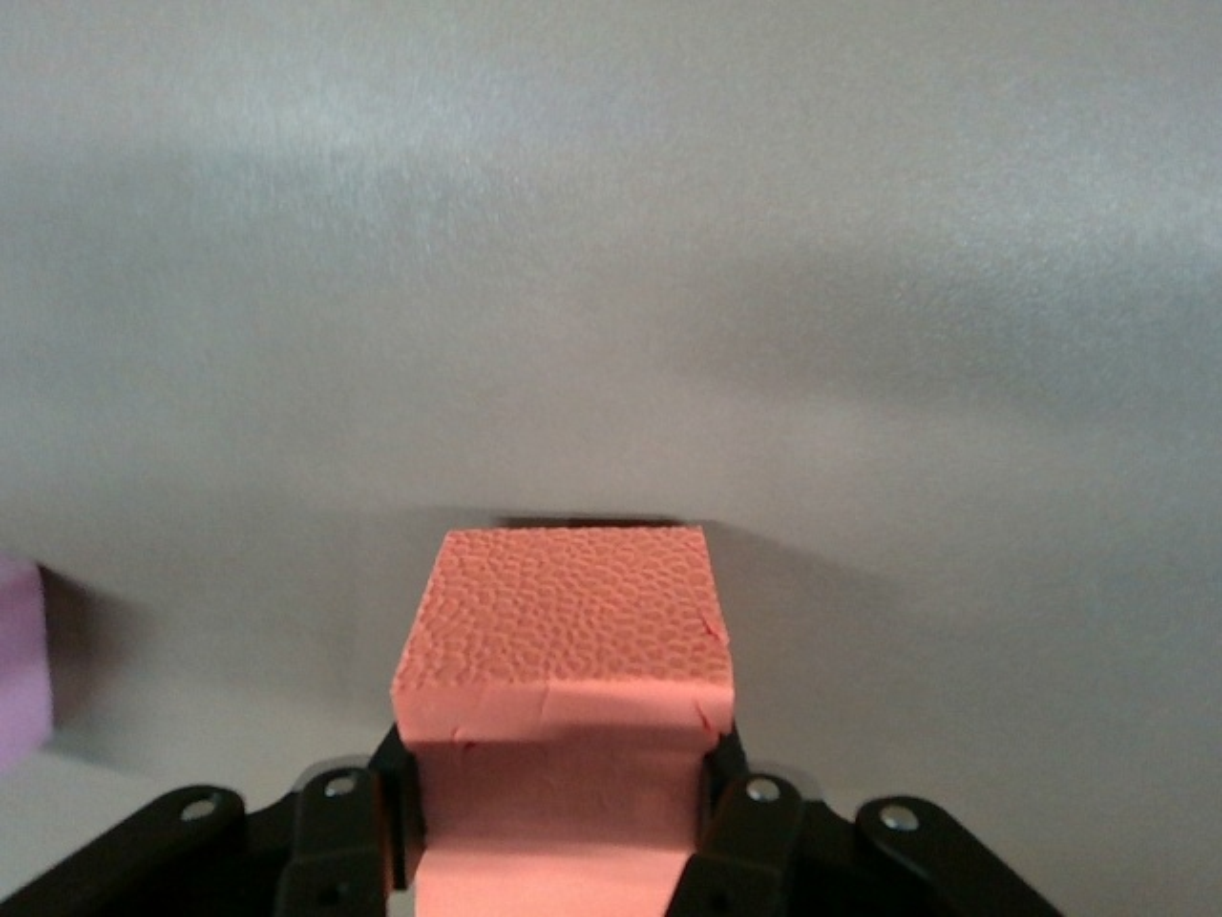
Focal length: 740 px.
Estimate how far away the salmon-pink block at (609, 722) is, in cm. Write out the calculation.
Physical span ≈ 5.6 cm
Opposite edges: (398, 722), (730, 722)
Apparent span = 730 − 398 = 332 px
Depth = focal length × physical span / apparent span = 740 × 5.6 / 332 = 12.5 cm
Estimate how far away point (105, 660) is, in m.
0.219
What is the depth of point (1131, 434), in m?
0.166
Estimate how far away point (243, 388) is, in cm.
18.8
